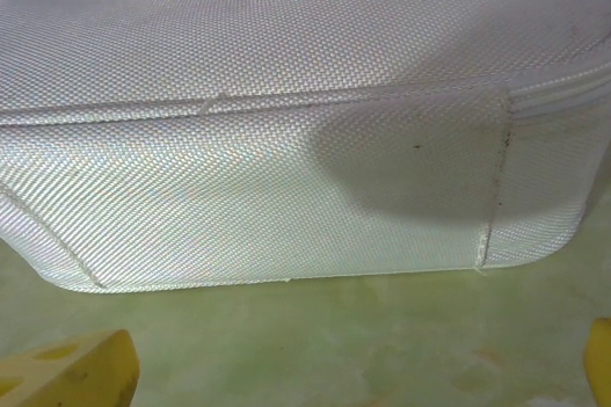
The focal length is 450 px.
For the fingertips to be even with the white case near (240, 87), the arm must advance 0.06 meters.
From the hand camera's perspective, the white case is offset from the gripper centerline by 0.04 meters up.
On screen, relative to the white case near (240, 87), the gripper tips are lower.
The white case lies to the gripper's left.
